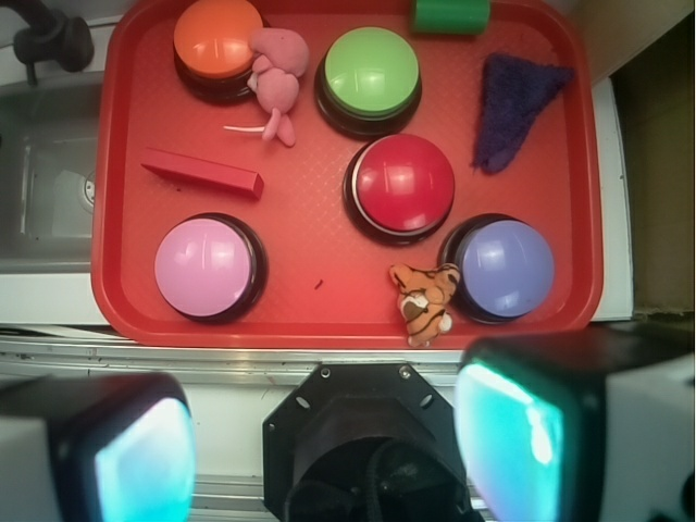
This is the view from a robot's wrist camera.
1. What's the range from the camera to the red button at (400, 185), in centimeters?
roughly 26.6 centimeters
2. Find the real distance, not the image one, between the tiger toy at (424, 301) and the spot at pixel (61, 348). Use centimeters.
roughly 30.3 centimeters
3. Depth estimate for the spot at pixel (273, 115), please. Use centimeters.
roughly 27.0 centimeters
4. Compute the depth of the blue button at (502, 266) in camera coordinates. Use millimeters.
roughly 267 millimeters
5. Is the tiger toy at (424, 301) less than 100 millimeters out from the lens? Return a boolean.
false
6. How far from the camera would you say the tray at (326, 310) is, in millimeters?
roughly 290 millimeters
